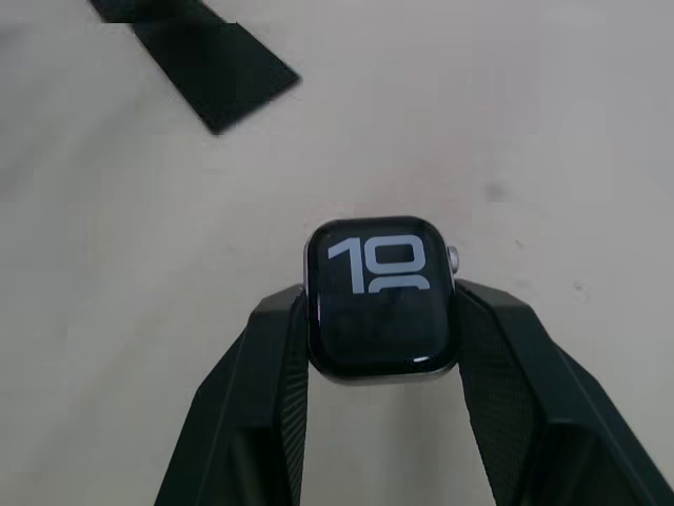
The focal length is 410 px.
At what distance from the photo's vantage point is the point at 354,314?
0.093m

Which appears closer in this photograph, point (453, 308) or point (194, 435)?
point (194, 435)

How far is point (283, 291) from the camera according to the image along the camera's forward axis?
9.6cm

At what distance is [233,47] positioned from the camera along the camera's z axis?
0.769ft

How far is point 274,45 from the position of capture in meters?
0.234

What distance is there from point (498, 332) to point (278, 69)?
0.201 metres

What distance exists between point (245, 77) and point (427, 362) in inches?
7.57

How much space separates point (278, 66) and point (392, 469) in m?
0.203

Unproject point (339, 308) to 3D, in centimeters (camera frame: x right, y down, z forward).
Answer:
(0.0, 1.2, 9.4)

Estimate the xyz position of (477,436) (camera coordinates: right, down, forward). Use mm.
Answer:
(27, 36, 82)

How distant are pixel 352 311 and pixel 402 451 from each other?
0.039 metres

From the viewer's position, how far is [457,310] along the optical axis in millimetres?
94

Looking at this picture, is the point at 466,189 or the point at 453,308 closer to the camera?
the point at 453,308

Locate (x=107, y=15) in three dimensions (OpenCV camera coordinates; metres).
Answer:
(-0.130, -0.134, 0.228)

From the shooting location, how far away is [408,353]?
0.089 metres

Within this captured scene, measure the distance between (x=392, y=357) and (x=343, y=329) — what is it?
0.47 inches

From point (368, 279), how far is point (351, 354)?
1.8 centimetres

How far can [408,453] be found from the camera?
10.1 cm

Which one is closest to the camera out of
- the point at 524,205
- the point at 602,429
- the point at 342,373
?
the point at 602,429

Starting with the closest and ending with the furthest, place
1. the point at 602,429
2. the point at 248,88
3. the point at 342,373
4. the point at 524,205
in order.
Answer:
1. the point at 602,429
2. the point at 342,373
3. the point at 524,205
4. the point at 248,88

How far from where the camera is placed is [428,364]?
8.9 cm

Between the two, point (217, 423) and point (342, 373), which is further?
point (342, 373)

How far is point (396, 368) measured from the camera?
8.9cm
